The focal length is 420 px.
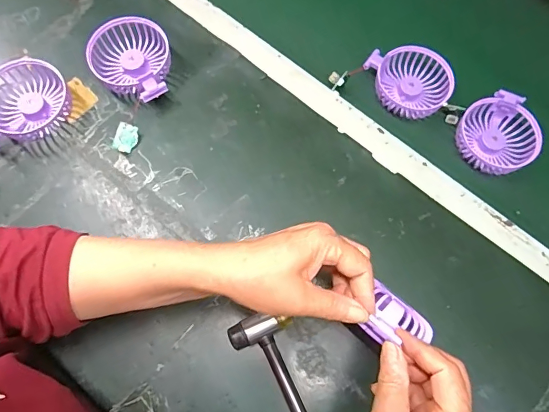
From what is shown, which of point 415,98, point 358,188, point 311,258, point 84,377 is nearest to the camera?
point 311,258

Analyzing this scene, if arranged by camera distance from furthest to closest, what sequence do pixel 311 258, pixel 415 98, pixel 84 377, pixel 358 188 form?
pixel 415 98
pixel 358 188
pixel 84 377
pixel 311 258

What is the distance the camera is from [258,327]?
0.395m

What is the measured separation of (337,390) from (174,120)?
335 mm

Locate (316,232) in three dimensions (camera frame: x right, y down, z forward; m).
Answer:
(0.031, 0.019, 0.308)

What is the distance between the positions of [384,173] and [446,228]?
3.48 inches

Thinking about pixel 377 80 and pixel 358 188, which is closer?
pixel 358 188

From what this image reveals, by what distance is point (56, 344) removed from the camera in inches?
16.14

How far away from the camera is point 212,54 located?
51.0 cm

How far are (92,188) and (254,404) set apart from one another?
0.918 feet

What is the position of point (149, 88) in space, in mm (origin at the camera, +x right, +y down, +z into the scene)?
(-137, -129, 463)

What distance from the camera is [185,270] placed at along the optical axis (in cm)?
30.3

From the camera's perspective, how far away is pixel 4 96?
1.548 feet

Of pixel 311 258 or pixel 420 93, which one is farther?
pixel 420 93

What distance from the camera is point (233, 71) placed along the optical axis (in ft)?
1.637

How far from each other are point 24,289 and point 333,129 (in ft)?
1.114

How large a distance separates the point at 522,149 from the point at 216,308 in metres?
0.392

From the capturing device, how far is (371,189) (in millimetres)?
461

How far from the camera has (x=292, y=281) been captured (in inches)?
11.71

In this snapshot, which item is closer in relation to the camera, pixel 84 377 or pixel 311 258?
pixel 311 258

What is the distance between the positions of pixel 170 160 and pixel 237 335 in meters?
0.203

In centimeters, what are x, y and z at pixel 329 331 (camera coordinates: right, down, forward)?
(5.3, 12.2, 40.9)

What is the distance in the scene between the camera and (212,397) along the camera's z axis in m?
0.398
